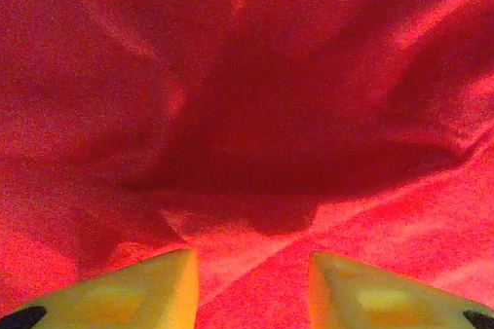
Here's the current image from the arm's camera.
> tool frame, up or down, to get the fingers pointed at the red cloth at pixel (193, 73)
up
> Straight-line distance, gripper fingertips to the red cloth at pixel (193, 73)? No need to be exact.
5 centimetres
